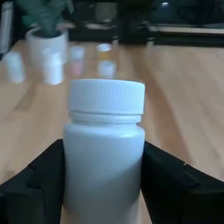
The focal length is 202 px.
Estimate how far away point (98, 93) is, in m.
0.083
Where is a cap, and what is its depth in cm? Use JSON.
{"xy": [106, 96], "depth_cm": 8.3}
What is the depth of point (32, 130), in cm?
33.6
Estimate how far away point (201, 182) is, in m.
0.061
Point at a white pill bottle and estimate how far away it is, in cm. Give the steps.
Pixel: (104, 149)
Edge pixels: (65, 151), (143, 151)
Apparent size = 143 - 65 = 78 px
Physical size ≈ 3.5 cm
Depth = focal length × physical size / apparent size = 202 × 3.5 / 78 = 9.1 cm
